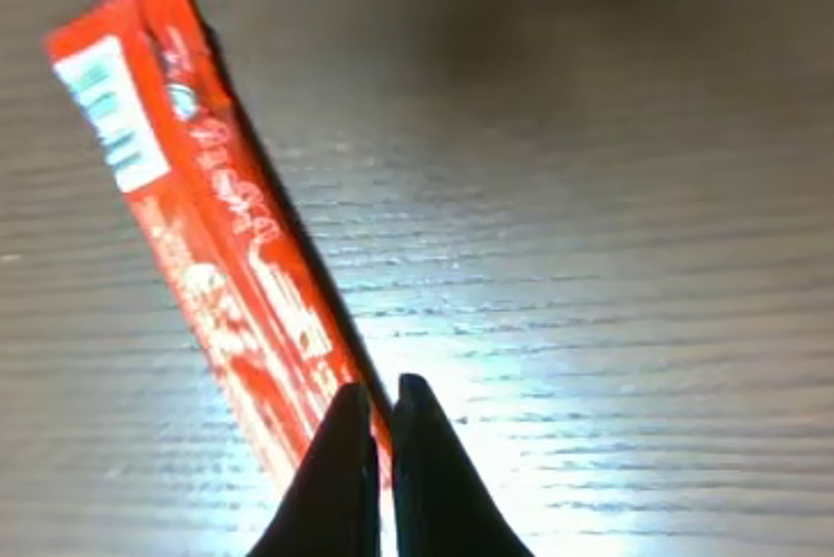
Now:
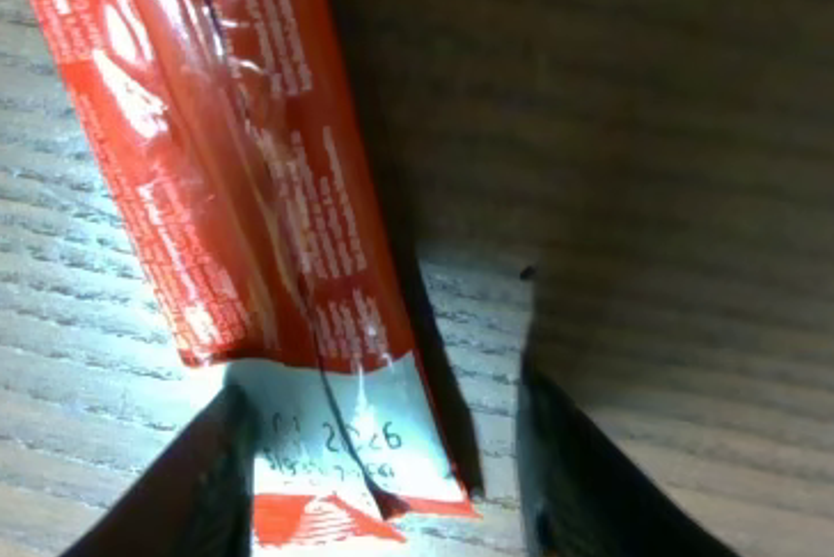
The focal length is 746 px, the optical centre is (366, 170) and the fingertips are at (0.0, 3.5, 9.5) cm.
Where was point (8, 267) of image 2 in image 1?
[201, 480]
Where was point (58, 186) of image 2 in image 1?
[220, 428]
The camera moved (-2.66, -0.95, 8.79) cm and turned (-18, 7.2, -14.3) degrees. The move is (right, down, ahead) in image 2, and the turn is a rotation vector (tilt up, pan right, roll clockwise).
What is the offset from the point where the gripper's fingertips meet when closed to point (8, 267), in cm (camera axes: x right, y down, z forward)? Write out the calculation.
In image 1: (201, 480)
Lens distortion: small
Without the rotation = (201, 480) rotated by (18, -7.2, 14.3) degrees = (72, 179)
Parallax in y = 179 - 267 = -88 px
Pixels from centre = 179 - 170 = 9 px
Depth = (focal length * move down - pixels from centre * move ahead) / parallax = (746 * (-0.95) - 9 * 8.79) / (-88) = (-708.7 - 79.11) / (-88) = -787.81 / (-88) = 9.0 cm
Right of the camera = (x - centre x) * depth / focal length = (8 - 366) * 9.0 / 746 = -4.3 cm
Down from the camera = (y - centre y) * depth / focal length = (267 - 170) * 9.0 / 746 = 1.2 cm
Offset = (right, down, depth) - fingertips = (-4.3, 1.2, 9.0) - (0.0, 3.5, 9.5) = (-4.3, -2.3, -0.5) cm
Between the fingers? no
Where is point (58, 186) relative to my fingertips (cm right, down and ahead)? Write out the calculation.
In image 1: (220, 428)
Lens distortion: small
Without the rotation = (220, 428) rotated by (18, -7.2, 14.3) degrees = (99, 136)
Parallax in y = 136 - 186 = -50 px
Pixels from centre = 136 - 170 = -34 px
Depth = (focal length * move down - pixels from centre * move ahead) / parallax = (746 * (-0.95) - (-34) * 8.79) / (-50) = (-708.7 - (-298.86)) / (-50) = -409.84 / (-50) = 8.2 cm
Right of the camera = (x - centre x) * depth / focal length = (58 - 366) * 8.2 / 746 = -3.4 cm
Down from the camera = (y - centre y) * depth / focal length = (186 - 170) * 8.2 / 746 = 0.2 cm
Offset = (right, down, depth) - fingertips = (-3.4, 0.2, 8.2) - (0.0, 3.5, 9.5) = (-3.4, -3.3, -1.3) cm
Between the fingers? no
